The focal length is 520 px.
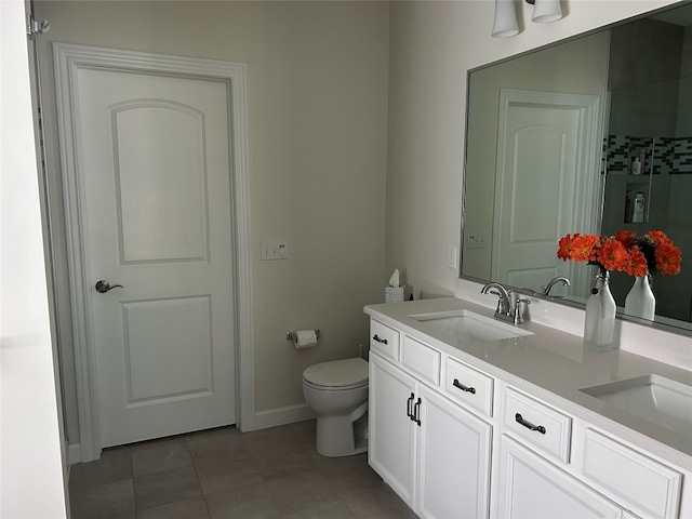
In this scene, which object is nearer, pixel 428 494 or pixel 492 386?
pixel 492 386

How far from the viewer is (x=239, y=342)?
3.05m

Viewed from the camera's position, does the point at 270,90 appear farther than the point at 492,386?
Yes

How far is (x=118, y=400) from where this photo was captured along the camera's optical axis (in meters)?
2.88

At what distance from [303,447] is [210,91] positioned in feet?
6.80

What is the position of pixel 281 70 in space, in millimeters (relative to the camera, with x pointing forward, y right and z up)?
(2953, -369, 1081)

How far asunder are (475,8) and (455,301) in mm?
1421

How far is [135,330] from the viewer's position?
2867 millimetres

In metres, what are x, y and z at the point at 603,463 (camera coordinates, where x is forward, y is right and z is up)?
(1.31, 0.65, -0.52)

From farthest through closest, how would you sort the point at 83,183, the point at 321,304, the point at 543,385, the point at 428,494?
the point at 321,304
the point at 83,183
the point at 428,494
the point at 543,385

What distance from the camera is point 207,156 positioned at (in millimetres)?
2900

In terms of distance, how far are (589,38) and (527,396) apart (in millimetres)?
1337

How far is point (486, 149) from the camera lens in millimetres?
2484

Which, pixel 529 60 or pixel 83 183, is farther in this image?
pixel 83 183

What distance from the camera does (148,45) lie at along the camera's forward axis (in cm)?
266

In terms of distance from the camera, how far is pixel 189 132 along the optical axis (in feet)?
9.36

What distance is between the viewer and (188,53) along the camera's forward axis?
9.00ft

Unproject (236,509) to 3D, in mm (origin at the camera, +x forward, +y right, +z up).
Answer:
(2363, -503, -1148)

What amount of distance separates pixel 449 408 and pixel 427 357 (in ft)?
0.69

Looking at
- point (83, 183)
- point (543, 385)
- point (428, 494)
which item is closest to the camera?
point (543, 385)

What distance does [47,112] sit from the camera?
2.49 metres

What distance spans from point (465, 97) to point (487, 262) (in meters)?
0.82

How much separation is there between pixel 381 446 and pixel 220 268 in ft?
4.43
